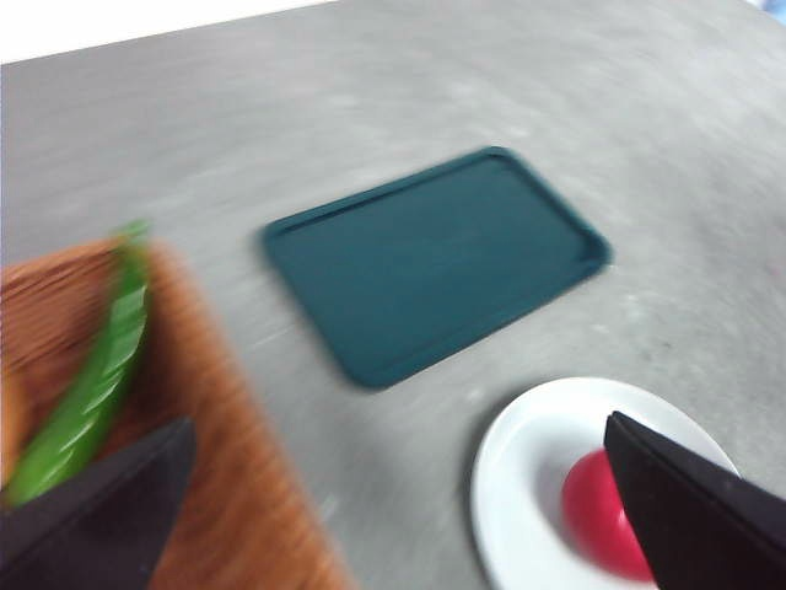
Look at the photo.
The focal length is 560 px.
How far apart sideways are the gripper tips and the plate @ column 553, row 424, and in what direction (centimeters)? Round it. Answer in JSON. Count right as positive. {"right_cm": 10}
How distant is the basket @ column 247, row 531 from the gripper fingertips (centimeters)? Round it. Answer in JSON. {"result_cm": 22}
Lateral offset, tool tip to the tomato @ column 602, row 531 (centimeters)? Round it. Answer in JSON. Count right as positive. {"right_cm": 11}
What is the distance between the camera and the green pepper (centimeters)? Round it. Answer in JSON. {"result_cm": 29}
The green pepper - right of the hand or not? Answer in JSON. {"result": false}
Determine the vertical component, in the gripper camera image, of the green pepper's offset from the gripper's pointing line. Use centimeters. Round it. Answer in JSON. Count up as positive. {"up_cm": -10}
